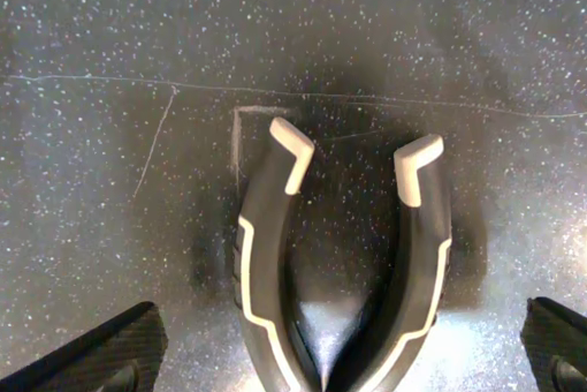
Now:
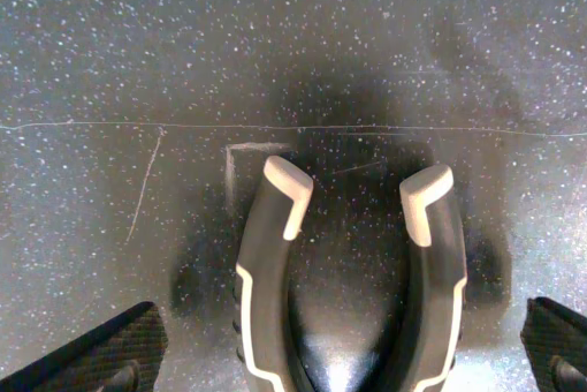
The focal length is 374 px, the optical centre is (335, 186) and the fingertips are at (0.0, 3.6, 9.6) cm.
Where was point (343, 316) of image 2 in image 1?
[335, 276]
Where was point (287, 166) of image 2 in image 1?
[291, 127]
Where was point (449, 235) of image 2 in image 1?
[437, 198]
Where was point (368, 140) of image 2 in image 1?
[367, 109]
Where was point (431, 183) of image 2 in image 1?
[423, 148]
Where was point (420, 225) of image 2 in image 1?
[411, 186]
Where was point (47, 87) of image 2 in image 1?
[68, 41]
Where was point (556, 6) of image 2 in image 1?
out of view
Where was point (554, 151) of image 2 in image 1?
[536, 130]
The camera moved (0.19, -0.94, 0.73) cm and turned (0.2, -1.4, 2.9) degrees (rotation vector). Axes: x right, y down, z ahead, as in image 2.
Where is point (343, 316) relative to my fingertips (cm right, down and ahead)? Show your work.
In image 1: (335, 276)
Lens distortion: small
With the camera's turn undone = (335, 276) rotated by (-0.2, 1.4, -2.9) degrees = (349, 277)
Parallax in y = 277 - 316 = -39 px
Pixels from centre = 277 - 186 = 91 px
Depth = (focal length × move down - pixels from centre × move ahead) / parallax = (374 × (-0.94) - 91 × 0.73) / (-39) = (-351.56 - 66.43) / (-39) = -417.99 / (-39) = 10.7 cm
Right of the camera = (x - centre x) × depth / focal length = (343 - 335) × 10.7 / 374 = 0.2 cm
Down from the camera = (y - centre y) × depth / focal length = (316 - 186) × 10.7 / 374 = 3.7 cm
Offset = (right, down, depth) - fingertips = (0.2, 3.7, 10.7) - (0.0, 3.6, 9.6) = (0.2, 0.1, 1.1) cm
Between the fingers? maybe
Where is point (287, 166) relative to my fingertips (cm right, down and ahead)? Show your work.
In image 1: (291, 127)
Lens distortion: small
With the camera's turn undone = (291, 127) rotated by (-0.2, 1.4, -2.9) degrees = (297, 131)
Parallax in y = 131 - 166 = -35 px
Pixels from centre = 131 - 186 = -55 px
Depth = (focal length × move down - pixels from centre × move ahead) / parallax = (374 × (-0.94) - (-55) × 0.73) / (-35) = (-351.56 - (-40.15)) / (-35) = -311.41 / (-35) = 8.9 cm
Right of the camera = (x - centre x) × depth / focal length = (287 - 335) × 8.9 / 374 = -1.1 cm
Down from the camera = (y - centre y) × depth / focal length = (166 - 186) × 8.9 / 374 = -0.5 cm
Offset = (right, down, depth) - fingertips = (-1.1, -0.5, 8.9) - (0.0, 3.6, 9.6) = (-1.1, -4.1, -0.7) cm
Between the fingers? no
